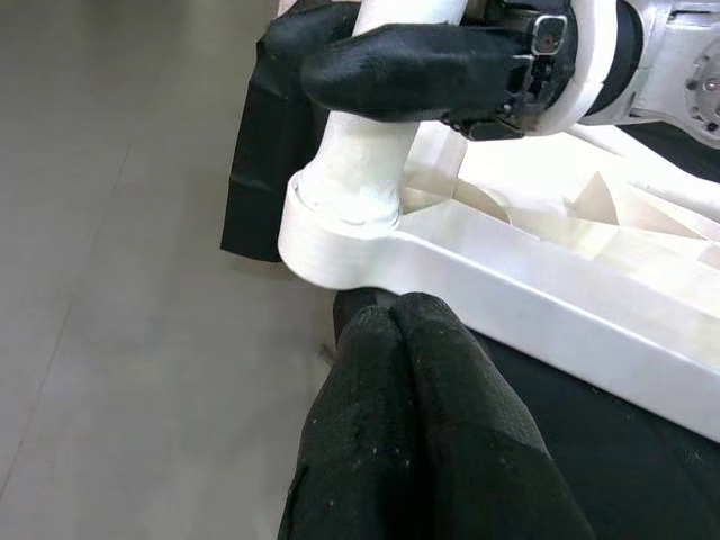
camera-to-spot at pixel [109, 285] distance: 37.5 in
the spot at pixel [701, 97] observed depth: 6.4 in
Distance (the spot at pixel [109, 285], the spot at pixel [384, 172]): 37.0 in
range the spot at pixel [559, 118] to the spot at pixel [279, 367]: 33.5 in
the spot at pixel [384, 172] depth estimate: 7.3 in
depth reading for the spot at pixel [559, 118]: 6.1 in
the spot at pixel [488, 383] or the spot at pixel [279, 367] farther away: the spot at pixel [279, 367]
